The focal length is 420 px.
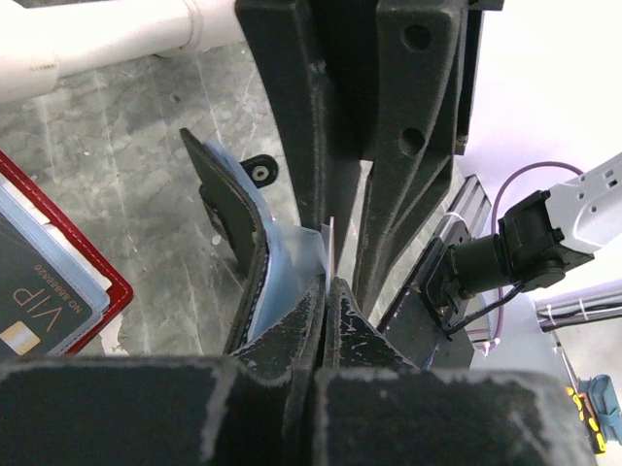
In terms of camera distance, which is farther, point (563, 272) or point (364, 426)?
point (563, 272)

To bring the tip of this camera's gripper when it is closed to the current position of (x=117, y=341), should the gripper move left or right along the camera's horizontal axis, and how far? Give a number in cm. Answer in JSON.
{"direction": "left", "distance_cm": 9.6}

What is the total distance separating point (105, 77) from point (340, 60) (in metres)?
0.162

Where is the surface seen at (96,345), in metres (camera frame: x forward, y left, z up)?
(0.194, 0.095, -0.050)

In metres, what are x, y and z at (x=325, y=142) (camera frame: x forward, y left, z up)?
(0.149, -0.005, 0.032)

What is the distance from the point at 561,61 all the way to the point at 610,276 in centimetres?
38.0

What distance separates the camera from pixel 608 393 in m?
0.729

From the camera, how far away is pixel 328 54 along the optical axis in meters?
0.142

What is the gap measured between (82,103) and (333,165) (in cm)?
15.0

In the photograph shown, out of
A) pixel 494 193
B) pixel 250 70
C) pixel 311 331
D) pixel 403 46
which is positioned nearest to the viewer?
pixel 311 331

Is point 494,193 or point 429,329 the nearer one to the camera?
point 429,329

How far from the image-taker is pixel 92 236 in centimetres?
20.9

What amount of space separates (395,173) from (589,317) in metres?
0.725

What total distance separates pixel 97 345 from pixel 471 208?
584 millimetres

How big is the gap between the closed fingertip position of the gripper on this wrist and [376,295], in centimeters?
3.0

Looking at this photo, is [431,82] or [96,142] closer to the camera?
[431,82]

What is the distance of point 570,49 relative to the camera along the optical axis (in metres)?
0.572

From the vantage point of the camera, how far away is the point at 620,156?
0.338 metres

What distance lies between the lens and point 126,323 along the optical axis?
0.679 feet

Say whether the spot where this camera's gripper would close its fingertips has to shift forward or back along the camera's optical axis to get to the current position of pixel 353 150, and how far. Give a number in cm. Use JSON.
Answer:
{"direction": "forward", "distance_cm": 2.9}

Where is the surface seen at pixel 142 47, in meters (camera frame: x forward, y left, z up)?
(0.205, 0.079, 0.088)

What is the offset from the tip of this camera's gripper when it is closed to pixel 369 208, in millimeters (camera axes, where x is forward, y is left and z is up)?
(2, -14, 27)

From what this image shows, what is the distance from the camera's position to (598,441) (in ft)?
2.255

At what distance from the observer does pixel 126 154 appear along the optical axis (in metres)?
0.237

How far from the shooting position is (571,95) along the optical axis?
59.7 centimetres

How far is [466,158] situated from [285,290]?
65.9cm

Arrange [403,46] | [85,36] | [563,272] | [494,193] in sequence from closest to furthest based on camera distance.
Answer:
1. [403,46]
2. [85,36]
3. [563,272]
4. [494,193]
